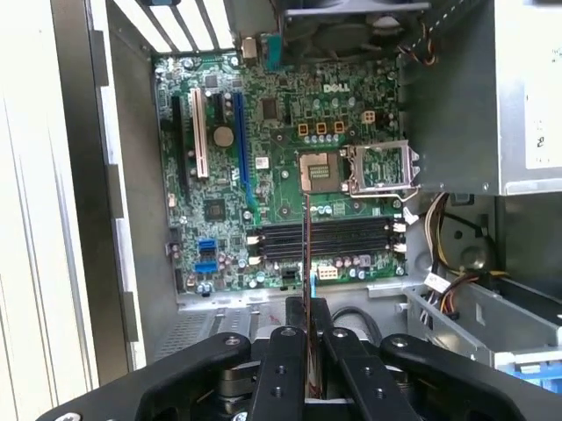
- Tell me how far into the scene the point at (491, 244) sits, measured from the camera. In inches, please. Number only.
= 15.0
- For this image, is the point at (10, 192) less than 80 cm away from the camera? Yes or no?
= Yes.
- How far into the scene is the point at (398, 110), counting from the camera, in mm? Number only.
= 365
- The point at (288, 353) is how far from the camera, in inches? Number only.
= 4.0
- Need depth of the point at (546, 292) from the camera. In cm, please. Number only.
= 30.2
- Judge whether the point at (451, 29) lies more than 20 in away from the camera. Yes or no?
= No.
